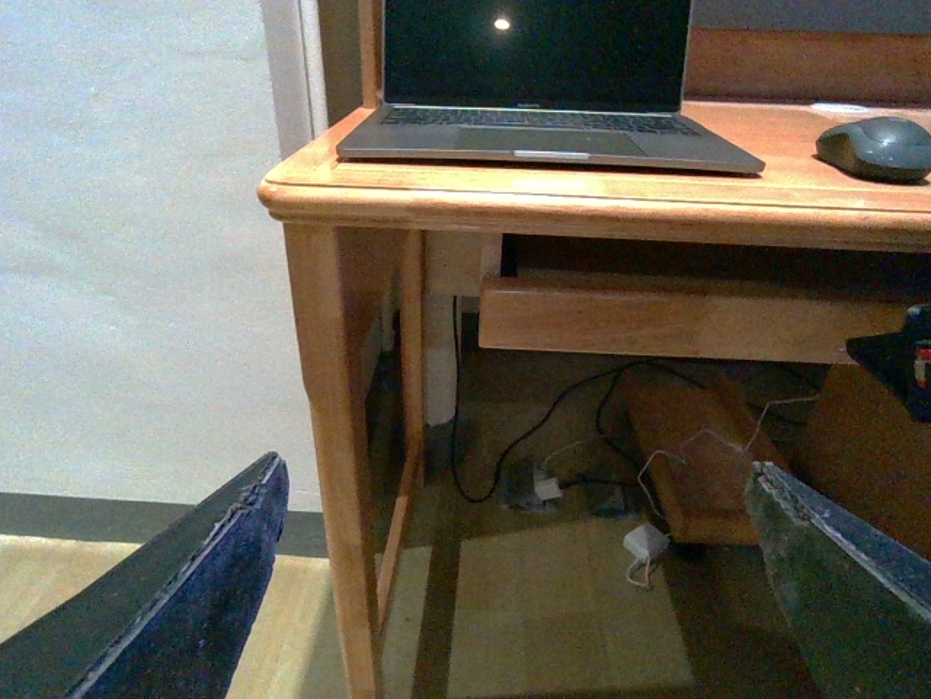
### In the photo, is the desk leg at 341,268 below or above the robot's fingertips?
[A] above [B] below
A

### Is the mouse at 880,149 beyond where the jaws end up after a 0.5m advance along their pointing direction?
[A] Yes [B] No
B

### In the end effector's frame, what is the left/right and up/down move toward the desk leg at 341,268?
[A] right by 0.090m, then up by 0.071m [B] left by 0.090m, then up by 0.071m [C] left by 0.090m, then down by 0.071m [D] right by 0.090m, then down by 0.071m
C

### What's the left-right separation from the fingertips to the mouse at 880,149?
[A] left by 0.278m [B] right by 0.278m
B

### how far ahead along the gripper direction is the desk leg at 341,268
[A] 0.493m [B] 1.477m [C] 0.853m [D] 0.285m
D

